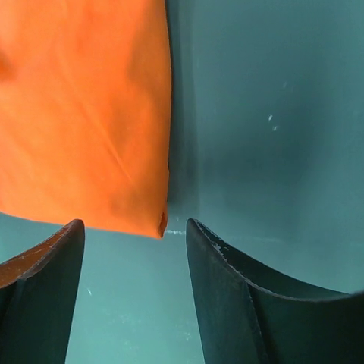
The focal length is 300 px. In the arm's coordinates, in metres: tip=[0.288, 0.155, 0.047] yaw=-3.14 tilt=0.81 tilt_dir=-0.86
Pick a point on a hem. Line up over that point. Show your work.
Hem: pixel (66, 114)
Spot straight below the gripper: (148, 217)
Offset right in the image ≈ -0.045 m
Offset up in the image ≈ 0.052 m
Image right, in the arm's axes = (cos(yaw), sin(yaw)) = (cos(-3.14), sin(-3.14)) = (-1.000, -0.002)
Image up, in the arm's axes = (-sin(yaw), cos(yaw)) = (0.002, -1.000)
Move = offset right · image right + offset up · image up = -0.045 · (-1.000, -0.002) + 0.052 · (0.002, -1.000) = (0.045, -0.052) m
Target = tip + move = (0.288, 0.155) + (0.045, -0.052) = (0.333, 0.103) m
Distance to move = √(0.045² + (-0.052)²) = 0.069 m
Lined up to begin with (within 0.02 m)? 0.069 ≥ 0.02, so no
